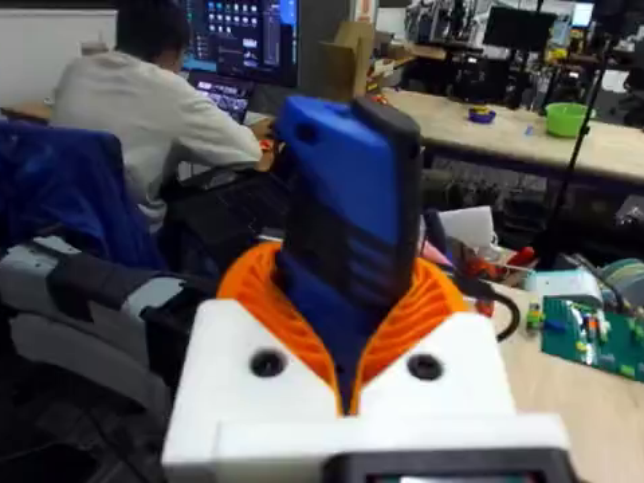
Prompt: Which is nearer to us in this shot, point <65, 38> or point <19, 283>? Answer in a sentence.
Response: Of point <65, 38> and point <19, 283>, the one in front from the camera's view is point <19, 283>.

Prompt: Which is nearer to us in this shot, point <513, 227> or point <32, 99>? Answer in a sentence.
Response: Of point <513, 227> and point <32, 99>, the one in front from the camera's view is point <32, 99>.

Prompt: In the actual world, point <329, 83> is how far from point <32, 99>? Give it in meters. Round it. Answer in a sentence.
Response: The actual distance between point <329, 83> and point <32, 99> is close to 1.3 m.

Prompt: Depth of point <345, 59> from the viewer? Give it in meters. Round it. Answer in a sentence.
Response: From the viewpoint of this photo, point <345, 59> is 2.2 m away.

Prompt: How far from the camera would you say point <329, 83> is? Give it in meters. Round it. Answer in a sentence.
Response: The camera is separated from point <329, 83> by 2.3 m.

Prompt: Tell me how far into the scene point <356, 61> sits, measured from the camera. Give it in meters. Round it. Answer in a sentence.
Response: The camera sees point <356, 61> at a depth of 2.2 m.

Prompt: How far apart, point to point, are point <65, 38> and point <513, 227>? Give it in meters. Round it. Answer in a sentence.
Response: The direct distance between point <65, 38> and point <513, 227> works out to 2.3 m.

